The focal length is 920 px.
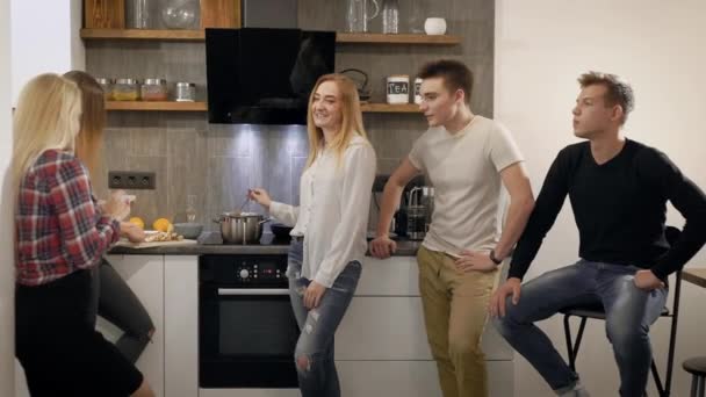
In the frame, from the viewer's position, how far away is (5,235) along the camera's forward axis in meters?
2.70

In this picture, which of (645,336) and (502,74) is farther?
(502,74)

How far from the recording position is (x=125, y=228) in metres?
3.46

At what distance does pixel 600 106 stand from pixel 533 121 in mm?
931

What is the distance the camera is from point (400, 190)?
4.05 m

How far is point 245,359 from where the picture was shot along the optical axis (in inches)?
162

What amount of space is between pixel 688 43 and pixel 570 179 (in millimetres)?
1249

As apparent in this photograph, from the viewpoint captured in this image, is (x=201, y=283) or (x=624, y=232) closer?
(x=624, y=232)

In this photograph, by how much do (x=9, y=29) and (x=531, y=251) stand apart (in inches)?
81.7

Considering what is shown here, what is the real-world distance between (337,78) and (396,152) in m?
1.14

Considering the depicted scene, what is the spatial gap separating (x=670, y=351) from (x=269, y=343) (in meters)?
1.70

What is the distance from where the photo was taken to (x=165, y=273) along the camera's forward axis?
401 cm

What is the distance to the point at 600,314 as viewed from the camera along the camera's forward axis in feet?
11.5

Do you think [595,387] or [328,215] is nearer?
[328,215]

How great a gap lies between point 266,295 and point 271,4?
136 centimetres

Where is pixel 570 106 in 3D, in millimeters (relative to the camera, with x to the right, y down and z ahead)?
(1034, -438, 4371)

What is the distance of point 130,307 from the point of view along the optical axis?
151 inches

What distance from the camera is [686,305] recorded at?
4.45 meters

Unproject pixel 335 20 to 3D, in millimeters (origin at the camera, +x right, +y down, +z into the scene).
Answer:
(-89, -885, 4570)

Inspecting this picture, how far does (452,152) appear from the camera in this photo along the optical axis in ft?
12.1

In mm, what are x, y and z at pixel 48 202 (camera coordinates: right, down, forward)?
(-903, 12, 2727)
